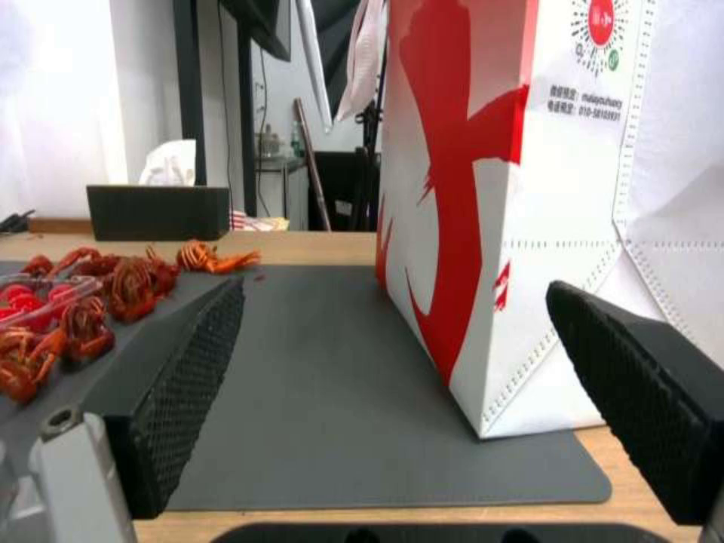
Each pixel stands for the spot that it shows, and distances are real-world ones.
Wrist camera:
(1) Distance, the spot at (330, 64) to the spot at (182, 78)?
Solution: They're about 55.4 centimeters apart.
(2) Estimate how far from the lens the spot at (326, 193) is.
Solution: It's 281.0 centimeters away.
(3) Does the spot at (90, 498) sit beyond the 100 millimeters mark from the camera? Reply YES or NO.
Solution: NO
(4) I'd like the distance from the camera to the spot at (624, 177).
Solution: 21.8 centimeters from the camera.
